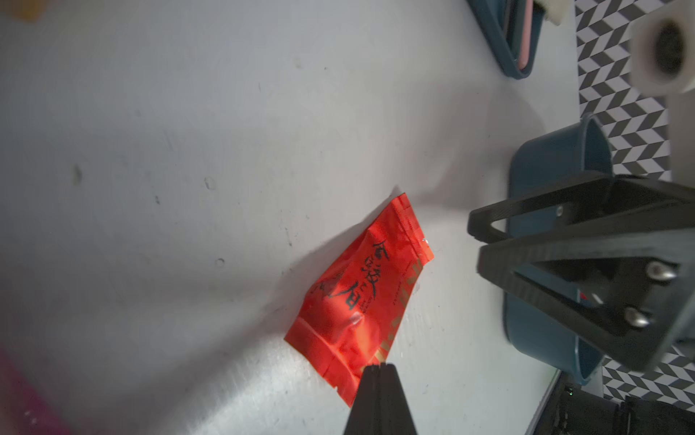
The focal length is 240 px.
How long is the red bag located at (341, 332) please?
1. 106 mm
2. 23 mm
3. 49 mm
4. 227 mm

1

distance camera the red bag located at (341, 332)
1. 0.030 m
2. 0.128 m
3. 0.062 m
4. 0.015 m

2

